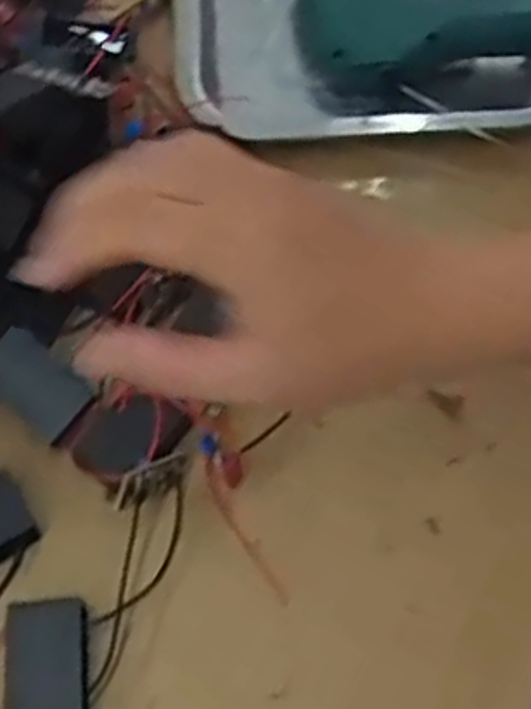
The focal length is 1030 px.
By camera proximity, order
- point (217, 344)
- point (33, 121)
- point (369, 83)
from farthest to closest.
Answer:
1. point (369, 83)
2. point (33, 121)
3. point (217, 344)

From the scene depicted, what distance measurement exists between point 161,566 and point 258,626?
1.75 inches

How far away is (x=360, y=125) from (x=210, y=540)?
0.722ft

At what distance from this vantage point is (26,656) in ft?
1.317

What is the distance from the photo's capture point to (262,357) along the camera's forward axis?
32.7 centimetres

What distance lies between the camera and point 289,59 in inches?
22.22

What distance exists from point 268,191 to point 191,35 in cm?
23.9

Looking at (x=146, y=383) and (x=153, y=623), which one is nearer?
(x=146, y=383)

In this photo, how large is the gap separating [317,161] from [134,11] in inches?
6.10

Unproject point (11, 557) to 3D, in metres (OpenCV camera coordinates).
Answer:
(-0.103, 0.081, 0.428)

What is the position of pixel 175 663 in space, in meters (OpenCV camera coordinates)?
(-0.035, 0.115, 0.410)

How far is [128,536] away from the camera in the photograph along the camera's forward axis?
0.422 m

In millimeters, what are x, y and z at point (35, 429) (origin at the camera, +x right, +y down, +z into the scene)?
(-98, 31, 444)

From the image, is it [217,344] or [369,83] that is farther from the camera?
[369,83]

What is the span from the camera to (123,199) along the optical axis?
0.316 m

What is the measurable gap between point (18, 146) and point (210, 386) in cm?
18.6

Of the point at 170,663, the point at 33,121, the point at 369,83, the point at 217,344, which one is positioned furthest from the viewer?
the point at 369,83

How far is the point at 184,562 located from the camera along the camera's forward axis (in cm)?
42.7

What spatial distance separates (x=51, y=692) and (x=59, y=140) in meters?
0.237

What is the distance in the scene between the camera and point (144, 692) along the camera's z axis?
1.332 feet

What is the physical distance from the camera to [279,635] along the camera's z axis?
416 mm

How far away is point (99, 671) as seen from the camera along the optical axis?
0.406 m
